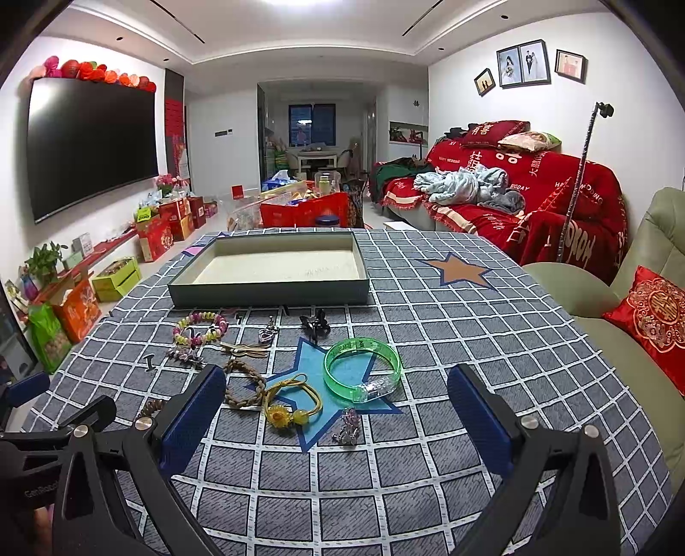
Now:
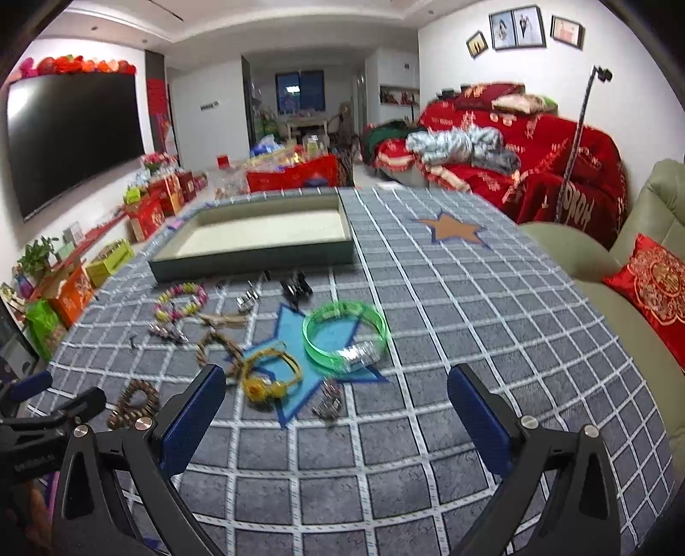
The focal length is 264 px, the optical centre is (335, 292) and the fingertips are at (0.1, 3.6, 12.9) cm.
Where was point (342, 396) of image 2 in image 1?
[360, 425]
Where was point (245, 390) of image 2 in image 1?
[268, 416]
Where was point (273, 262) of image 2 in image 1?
[291, 296]
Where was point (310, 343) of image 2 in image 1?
[329, 375]
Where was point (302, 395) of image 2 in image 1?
[323, 424]
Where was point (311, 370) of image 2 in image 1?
[331, 400]
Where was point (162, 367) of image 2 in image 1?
[182, 389]
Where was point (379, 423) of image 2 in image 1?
[393, 449]
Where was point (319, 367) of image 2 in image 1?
[338, 398]
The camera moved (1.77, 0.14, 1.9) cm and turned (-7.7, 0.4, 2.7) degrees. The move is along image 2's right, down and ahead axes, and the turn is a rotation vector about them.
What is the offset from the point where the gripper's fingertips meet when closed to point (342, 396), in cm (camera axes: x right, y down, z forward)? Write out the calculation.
Match in image 1: (360, 425)
Lens distortion: too large to triangulate
Depth ≈ 19.0 cm
Right of the camera ≈ 0.5 cm
Down from the camera ≈ 7.9 cm
Offset = (right, down, depth) - fingertips = (0.5, 7.9, 19.0) - (0.1, 3.6, 12.9) = (0.4, 4.3, 6.1) cm
Between the fingers? no
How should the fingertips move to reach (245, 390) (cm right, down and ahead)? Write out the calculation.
Match in image 1: (268, 416)
Lens distortion: too large to triangulate
Depth ≈ 18.4 cm
Right of the camera ≈ -6.9 cm
Down from the camera ≈ 7.5 cm
Offset = (right, down, depth) - fingertips = (-6.9, 7.5, 18.4) - (0.1, 3.6, 12.9) = (-7.0, 3.9, 5.5) cm
Between the fingers? no
